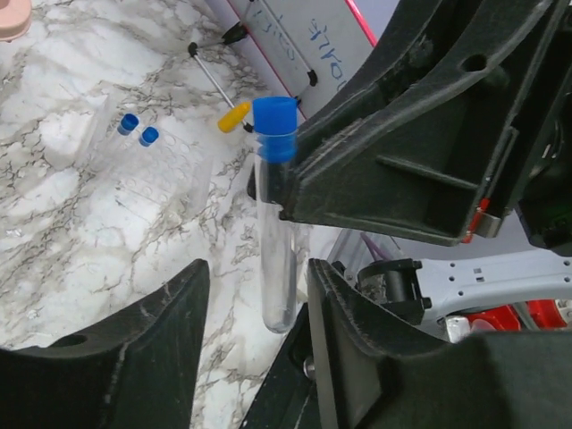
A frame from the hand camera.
nearer the camera? the surface at 105,182 or the surface at 356,273 -> the surface at 105,182
The surface at 340,38 and the surface at 167,31: which is further from the camera? -> the surface at 167,31
From where this photo was taken, how far away is the surface at 242,184? [cm] -> ~53.8 cm
The surface at 181,113 — depth? [cm] -> ~50.8 cm
Tell me the distance from the camera to the surface at 479,113. [cm] -> ~14.5 cm
